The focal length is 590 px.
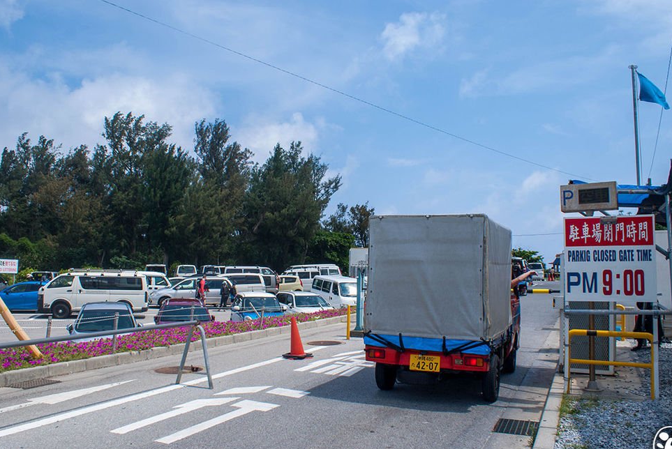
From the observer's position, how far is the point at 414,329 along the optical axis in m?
9.01

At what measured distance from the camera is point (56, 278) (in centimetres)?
2633

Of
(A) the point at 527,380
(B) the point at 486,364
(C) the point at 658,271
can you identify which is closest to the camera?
(B) the point at 486,364

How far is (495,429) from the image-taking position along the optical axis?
7535mm

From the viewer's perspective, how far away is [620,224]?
917cm

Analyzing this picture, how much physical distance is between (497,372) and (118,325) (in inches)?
338

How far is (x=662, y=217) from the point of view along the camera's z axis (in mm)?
10189

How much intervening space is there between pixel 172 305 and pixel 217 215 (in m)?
36.7

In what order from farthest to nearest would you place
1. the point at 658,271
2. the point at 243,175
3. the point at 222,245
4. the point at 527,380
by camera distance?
the point at 243,175 > the point at 222,245 > the point at 658,271 > the point at 527,380

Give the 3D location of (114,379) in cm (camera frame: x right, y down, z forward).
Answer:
(-391, 273, 1045)

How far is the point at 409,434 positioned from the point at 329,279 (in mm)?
21815

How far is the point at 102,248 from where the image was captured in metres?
54.6

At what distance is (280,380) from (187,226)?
143ft

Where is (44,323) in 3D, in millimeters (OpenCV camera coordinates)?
(-11541, 3910, 23531)

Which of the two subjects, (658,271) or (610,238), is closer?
(610,238)

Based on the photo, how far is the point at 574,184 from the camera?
9.28 meters

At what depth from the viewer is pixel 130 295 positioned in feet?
87.4

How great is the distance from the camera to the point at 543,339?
1817 centimetres

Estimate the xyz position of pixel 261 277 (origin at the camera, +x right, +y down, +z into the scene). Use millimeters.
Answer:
(-4644, 3282, 36856)

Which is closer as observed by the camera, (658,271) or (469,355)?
(469,355)

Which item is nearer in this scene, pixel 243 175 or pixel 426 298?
pixel 426 298

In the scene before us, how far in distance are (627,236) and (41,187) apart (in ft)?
206

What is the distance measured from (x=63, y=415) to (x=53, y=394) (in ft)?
5.16
